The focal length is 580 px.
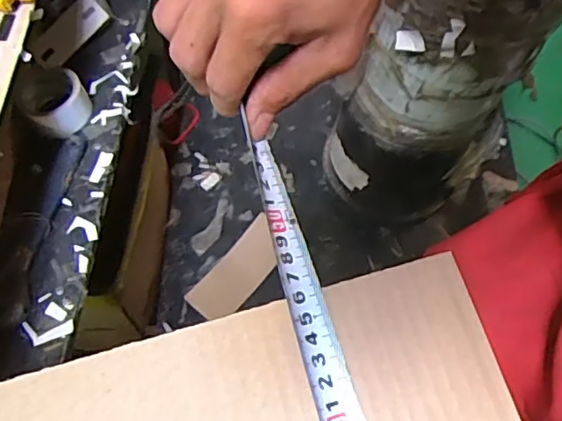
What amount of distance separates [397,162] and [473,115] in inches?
9.17

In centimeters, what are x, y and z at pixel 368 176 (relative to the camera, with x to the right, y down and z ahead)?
(19.1, -7.4, 125.0)

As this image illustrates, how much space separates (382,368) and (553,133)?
5.603 feet

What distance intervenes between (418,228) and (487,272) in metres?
0.972

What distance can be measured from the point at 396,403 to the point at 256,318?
7.4 cm

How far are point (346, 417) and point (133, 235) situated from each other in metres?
1.096

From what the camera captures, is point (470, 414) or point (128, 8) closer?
point (470, 414)

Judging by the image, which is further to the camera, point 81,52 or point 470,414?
point 81,52

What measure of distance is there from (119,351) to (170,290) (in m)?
1.021

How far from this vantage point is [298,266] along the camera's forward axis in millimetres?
280

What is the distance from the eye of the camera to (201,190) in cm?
140.8

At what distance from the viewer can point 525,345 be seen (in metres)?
0.417

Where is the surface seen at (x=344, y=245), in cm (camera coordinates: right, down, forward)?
(14.3, 7.9, 129.8)

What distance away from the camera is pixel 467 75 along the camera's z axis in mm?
903

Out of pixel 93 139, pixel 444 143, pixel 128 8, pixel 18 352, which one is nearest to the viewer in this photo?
pixel 18 352

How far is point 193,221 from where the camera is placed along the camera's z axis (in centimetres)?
137.5

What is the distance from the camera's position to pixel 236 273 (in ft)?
4.274

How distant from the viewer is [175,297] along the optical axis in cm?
125.9

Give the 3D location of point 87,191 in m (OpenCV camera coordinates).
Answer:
(-0.277, -0.028, 0.828)

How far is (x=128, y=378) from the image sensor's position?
260 millimetres

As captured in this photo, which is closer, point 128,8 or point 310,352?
point 310,352

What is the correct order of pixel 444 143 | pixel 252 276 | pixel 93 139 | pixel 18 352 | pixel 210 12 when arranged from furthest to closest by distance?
pixel 252 276
pixel 444 143
pixel 93 139
pixel 18 352
pixel 210 12

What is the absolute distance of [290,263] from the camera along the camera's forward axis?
0.279 m
